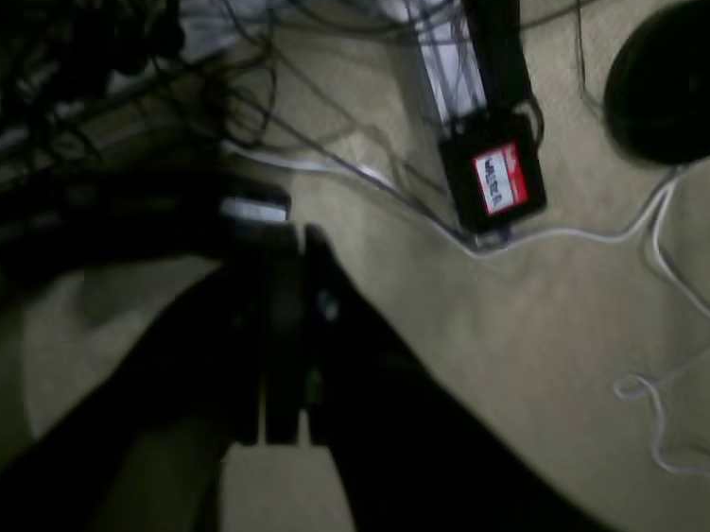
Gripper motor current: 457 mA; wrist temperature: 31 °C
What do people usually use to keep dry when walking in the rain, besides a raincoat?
An umbrella
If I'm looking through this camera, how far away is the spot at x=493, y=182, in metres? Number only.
0.609
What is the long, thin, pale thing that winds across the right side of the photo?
A white cable or cord
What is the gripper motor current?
457 mA
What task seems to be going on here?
The gripper seems to be hovering over a surface cluttered with cables, but the exact task isn't clear.
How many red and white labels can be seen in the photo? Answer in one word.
One
